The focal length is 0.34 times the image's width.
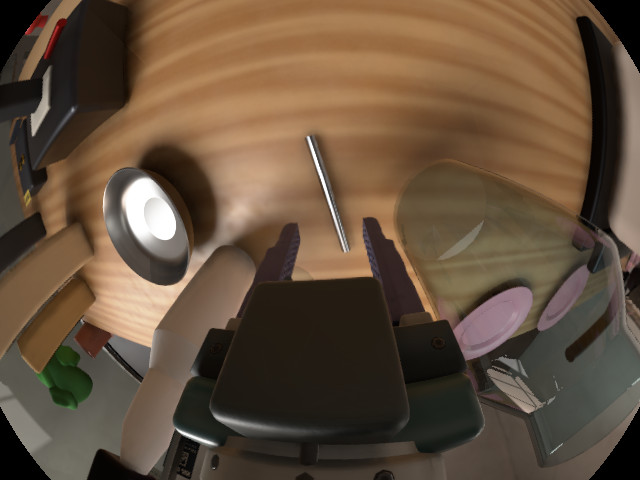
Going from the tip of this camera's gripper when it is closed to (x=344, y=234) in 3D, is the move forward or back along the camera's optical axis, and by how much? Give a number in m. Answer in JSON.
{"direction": "forward", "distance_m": 0.047}

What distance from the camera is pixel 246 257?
0.238m

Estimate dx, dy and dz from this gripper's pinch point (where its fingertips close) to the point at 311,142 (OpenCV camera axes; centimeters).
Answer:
(-1.6, -7.6, 0.6)

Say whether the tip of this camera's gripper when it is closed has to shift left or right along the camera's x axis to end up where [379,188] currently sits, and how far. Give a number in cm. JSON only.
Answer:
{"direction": "right", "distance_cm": 4.9}

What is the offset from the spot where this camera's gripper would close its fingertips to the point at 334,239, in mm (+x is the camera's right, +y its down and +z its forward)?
(7, 8, 60)

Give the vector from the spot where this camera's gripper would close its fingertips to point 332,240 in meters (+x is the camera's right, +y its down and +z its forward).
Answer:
(0.005, 0.009, 0.061)

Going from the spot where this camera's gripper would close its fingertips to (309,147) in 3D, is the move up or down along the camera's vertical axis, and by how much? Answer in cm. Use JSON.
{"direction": "up", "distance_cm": 7.2}

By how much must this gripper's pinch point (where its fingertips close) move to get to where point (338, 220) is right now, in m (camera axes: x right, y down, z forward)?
(0.009, -0.011, 0.039)

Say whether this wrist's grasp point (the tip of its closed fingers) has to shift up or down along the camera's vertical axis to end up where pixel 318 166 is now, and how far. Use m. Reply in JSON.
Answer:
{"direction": "up", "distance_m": 0.057}

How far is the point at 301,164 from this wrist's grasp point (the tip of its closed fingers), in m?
0.072

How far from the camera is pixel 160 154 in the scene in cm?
18.8

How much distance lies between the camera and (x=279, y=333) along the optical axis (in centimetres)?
3.7

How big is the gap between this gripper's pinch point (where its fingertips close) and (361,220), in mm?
60

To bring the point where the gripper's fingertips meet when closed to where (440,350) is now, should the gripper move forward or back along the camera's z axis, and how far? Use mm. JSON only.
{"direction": "back", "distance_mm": 119}

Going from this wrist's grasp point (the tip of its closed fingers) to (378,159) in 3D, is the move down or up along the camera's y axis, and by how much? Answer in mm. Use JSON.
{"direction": "up", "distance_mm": 66}

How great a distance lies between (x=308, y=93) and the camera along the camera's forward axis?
161 mm

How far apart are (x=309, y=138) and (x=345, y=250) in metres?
0.116

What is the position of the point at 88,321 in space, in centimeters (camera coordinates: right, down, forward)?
(-89.2, 31.4, 44.7)
